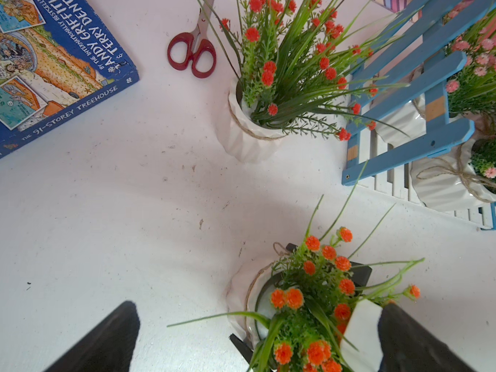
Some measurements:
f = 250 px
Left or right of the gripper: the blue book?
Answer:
left
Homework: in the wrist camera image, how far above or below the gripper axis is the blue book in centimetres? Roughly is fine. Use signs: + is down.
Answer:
-8
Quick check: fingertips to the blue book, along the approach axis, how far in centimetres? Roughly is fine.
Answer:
20
